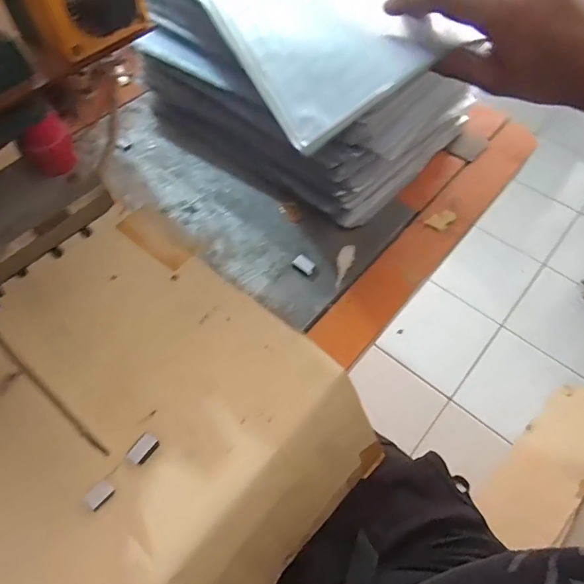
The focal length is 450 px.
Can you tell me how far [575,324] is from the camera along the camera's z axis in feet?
4.818

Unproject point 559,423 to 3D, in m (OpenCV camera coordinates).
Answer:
(0.679, 0.333, 1.152)

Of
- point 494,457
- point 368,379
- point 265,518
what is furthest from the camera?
point 368,379

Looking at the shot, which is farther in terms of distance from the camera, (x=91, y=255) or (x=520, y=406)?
(x=520, y=406)

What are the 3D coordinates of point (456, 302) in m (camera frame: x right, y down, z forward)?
(0.499, 0.031, 1.378)

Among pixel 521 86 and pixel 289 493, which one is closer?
pixel 521 86

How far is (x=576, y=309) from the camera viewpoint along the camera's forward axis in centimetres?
146.2

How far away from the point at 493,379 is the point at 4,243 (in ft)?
4.827

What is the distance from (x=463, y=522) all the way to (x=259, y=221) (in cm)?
37.6

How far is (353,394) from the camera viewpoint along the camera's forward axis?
40.9 centimetres

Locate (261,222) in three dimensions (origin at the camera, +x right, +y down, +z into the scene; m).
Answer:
(-0.032, -0.075, 0.490)

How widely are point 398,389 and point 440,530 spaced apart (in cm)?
82.9

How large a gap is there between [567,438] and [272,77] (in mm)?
1135

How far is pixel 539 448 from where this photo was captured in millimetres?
1126

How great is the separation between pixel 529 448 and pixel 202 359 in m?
1.049

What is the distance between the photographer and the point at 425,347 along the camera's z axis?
4.380ft

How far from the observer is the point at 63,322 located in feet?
1.354

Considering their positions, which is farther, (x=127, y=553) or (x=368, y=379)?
(x=368, y=379)

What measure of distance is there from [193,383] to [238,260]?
0.138 m

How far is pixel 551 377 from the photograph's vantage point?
136.9 cm

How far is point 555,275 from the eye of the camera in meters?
1.473

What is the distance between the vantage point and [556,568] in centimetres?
28.7

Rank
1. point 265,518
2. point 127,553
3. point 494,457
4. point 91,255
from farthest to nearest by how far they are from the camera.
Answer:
point 494,457 > point 91,255 > point 265,518 > point 127,553
